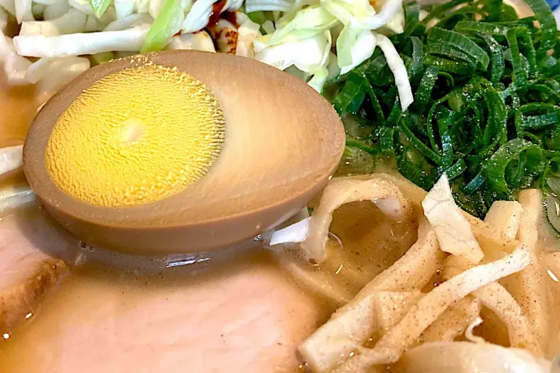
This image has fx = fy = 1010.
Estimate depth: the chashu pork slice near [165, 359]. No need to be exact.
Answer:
About 6 inches
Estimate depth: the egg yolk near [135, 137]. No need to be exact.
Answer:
About 7 inches
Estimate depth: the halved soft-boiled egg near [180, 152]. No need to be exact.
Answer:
About 7 inches
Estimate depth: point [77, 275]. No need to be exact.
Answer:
About 7 inches
